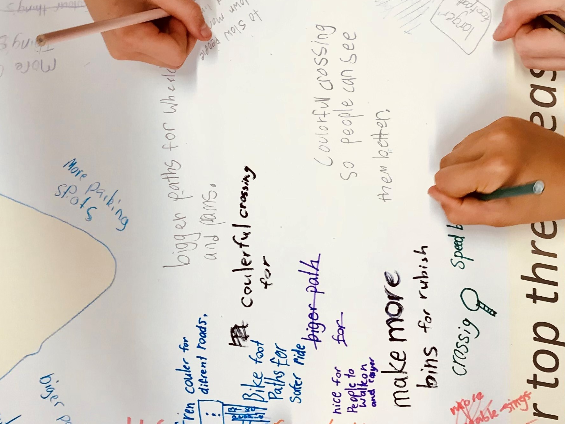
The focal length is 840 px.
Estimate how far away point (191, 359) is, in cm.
68.1
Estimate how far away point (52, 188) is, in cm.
68.0
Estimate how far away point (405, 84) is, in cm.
67.8
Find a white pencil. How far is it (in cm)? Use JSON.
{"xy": [100, 26], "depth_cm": 61.1}
